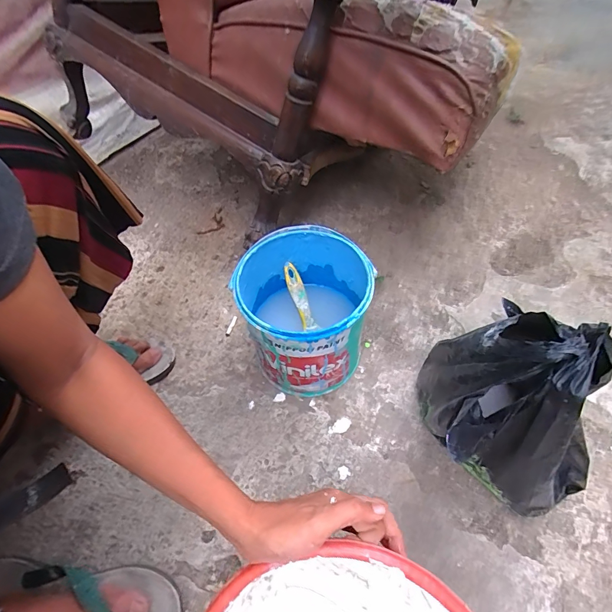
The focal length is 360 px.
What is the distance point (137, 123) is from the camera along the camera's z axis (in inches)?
41.60

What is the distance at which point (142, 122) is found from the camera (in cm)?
105.8

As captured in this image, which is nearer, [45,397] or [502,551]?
[45,397]

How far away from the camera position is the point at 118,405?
32.4 centimetres

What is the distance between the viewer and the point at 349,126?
59.3 cm

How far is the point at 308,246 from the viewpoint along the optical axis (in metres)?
0.552

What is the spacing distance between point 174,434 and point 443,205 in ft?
2.610

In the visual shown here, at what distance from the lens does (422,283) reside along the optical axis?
720 millimetres

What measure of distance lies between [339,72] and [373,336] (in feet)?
1.407

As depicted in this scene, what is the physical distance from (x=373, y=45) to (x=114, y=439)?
0.590 meters

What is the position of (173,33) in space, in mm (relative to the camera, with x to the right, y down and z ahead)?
(-235, -482, 646)

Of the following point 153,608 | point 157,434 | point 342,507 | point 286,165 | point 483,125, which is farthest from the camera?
point 286,165

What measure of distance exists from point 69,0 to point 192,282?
0.549 meters

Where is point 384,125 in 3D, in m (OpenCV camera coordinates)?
(0.121, -0.279, 0.563)

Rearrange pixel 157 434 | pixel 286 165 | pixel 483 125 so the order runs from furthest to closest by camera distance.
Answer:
pixel 286 165 → pixel 483 125 → pixel 157 434

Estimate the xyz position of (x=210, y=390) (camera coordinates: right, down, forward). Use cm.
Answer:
(-15.4, 13.7, 59.1)

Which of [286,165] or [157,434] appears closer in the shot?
[157,434]

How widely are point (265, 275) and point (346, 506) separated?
1.203 feet

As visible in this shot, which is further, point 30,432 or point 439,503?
point 30,432

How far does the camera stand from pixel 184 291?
73.3 cm

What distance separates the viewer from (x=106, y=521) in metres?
0.475

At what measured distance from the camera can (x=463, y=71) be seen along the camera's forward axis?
49.0 centimetres

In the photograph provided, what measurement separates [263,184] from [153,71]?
288mm
